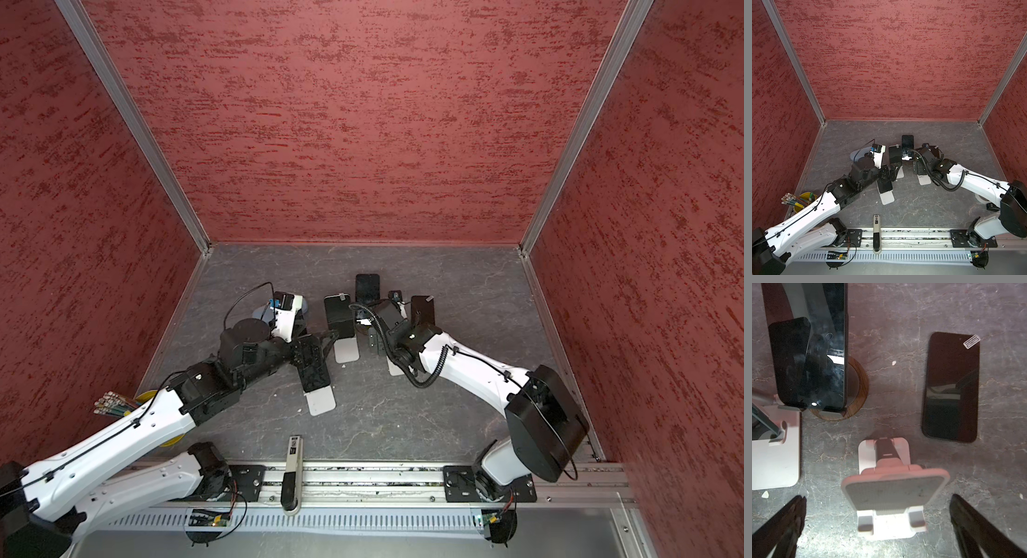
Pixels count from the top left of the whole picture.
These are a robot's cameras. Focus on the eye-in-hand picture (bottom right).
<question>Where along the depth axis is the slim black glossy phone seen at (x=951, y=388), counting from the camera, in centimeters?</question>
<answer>22.5 centimeters.</answer>
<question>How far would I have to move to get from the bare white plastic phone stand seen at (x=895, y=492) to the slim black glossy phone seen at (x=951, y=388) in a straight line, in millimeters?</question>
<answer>171 millimeters.</answer>
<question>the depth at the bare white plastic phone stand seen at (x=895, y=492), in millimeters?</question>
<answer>102 millimeters.</answer>
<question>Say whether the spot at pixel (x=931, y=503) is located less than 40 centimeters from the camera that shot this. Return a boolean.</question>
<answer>True</answer>
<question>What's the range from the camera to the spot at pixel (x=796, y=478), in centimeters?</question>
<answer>18.5 centimeters.</answer>
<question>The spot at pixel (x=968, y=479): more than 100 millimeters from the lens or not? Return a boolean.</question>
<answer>True</answer>
